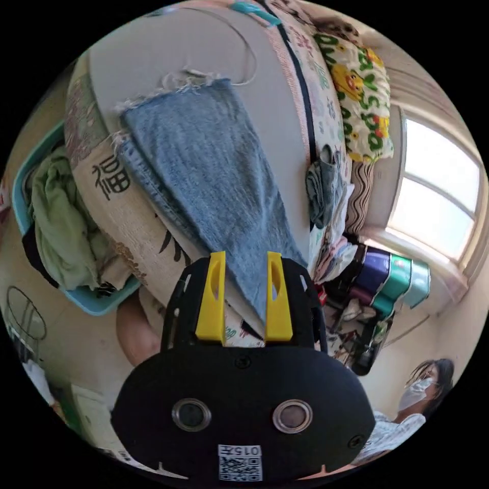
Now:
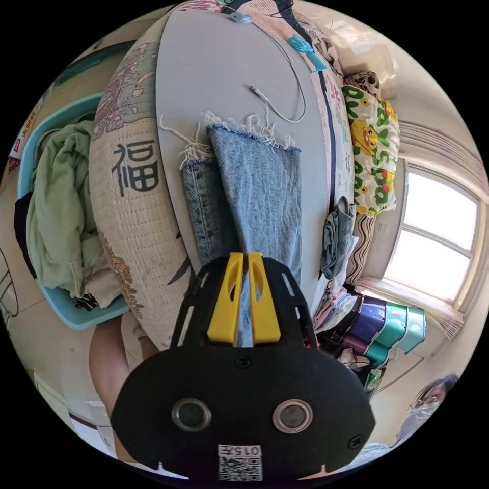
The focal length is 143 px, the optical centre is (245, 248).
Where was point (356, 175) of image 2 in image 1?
[344, 121]
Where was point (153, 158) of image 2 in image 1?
[120, 166]
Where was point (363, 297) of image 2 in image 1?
[367, 247]
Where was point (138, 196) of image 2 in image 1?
[119, 196]
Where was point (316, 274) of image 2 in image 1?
[307, 224]
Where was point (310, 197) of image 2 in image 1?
[281, 151]
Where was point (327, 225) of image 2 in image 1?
[309, 175]
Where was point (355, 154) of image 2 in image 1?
[340, 99]
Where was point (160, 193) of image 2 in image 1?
[134, 188]
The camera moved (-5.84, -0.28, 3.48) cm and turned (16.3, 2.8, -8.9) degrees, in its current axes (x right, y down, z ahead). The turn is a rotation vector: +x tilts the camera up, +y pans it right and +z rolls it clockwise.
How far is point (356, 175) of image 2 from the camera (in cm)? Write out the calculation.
Match in image 1: (344, 121)
Lens distortion: too large to triangulate
Estimated depth ~ 69.3 cm
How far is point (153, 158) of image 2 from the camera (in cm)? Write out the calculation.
Match in image 1: (120, 166)
Lens distortion: too large to triangulate
Estimated depth ~ 10.6 cm
